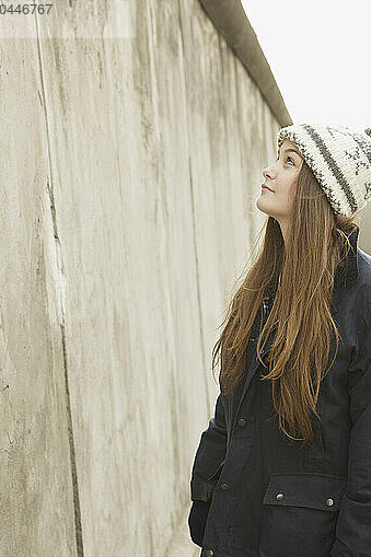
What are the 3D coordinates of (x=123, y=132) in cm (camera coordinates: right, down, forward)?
(-24, -56, 329)

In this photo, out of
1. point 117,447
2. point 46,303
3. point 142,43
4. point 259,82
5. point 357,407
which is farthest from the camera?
point 259,82

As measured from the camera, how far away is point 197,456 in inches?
90.6

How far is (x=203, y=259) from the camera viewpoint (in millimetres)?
5036

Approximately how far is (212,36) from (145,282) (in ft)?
9.81

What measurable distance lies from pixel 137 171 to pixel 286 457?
5.81 feet

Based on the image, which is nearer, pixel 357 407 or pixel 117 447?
pixel 357 407

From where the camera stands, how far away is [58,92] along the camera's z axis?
2.56 m

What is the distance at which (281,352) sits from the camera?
2.03 metres

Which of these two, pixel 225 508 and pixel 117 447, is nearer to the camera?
pixel 225 508

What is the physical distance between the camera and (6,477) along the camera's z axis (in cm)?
202

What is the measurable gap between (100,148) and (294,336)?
1.25m

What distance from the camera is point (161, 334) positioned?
3782 mm

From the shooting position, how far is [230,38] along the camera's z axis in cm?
662

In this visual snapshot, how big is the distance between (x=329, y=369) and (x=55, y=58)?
128 cm

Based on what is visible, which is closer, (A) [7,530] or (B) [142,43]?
(A) [7,530]

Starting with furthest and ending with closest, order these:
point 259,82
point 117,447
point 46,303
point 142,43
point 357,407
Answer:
point 259,82, point 142,43, point 117,447, point 46,303, point 357,407

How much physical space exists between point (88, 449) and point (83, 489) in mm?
126

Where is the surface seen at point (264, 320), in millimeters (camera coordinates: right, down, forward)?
(203, 107, 2197)

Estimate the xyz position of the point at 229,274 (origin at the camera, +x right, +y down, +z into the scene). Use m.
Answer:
(0.32, -0.03, 6.24)

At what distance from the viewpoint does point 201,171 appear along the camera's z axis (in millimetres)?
5157

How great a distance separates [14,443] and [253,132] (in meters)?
6.82

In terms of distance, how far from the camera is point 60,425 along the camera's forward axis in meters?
2.43
